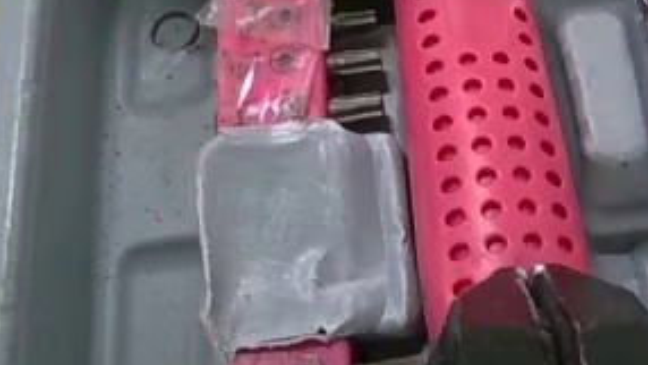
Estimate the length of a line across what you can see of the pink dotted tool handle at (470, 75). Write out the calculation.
Actual size ≈ 2.0 cm
Edges: (402, 84), (546, 66)
Size in the image = √((546 - 402)² + (84 - 66)²) = 145 px
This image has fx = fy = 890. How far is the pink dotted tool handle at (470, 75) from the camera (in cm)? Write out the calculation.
Distance from the camera = focal length × actual size / size in the image = 890 × 2.0 / 145 = 12.3 cm
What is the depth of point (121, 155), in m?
0.134
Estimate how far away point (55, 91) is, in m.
0.134
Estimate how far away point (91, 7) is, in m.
0.142
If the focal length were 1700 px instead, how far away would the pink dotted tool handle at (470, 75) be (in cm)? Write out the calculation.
Distance from the camera = focal length × actual size / size in the image = 1700 × 2.0 / 145 = 23.4 cm
